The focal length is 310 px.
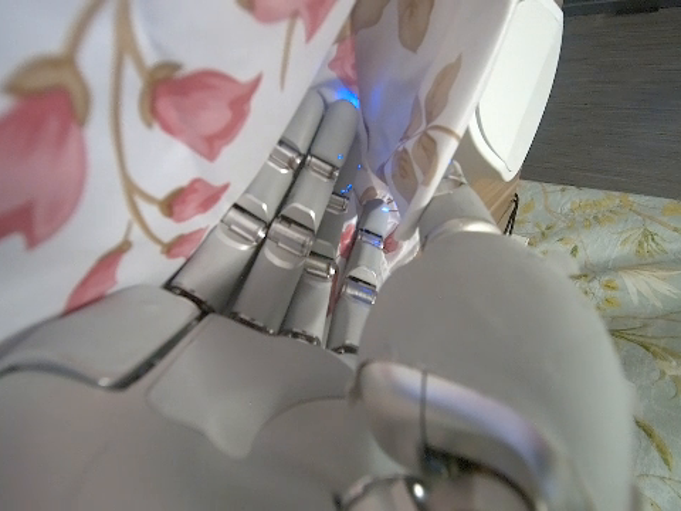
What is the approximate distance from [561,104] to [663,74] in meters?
0.330

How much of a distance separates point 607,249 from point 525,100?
0.561 meters

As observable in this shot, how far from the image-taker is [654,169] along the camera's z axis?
4.788 feet

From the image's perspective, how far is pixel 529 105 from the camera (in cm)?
29.8

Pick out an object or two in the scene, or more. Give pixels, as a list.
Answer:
- cloth (39, 169)

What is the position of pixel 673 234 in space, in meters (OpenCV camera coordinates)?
(0.656, -0.036, 0.659)

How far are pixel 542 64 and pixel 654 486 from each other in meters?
0.381

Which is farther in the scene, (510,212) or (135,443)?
(510,212)

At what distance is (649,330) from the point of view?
48.8cm

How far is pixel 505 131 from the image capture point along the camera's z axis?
0.284m

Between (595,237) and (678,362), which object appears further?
(595,237)

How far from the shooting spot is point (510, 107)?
0.911 ft

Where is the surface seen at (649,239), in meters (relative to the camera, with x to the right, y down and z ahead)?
(0.619, -0.029, 0.667)

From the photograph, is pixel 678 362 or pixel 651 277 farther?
pixel 651 277

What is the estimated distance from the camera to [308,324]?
101 mm

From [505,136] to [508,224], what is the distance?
0.408 metres

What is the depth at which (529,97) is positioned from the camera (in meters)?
0.293

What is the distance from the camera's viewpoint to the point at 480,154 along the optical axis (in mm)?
280
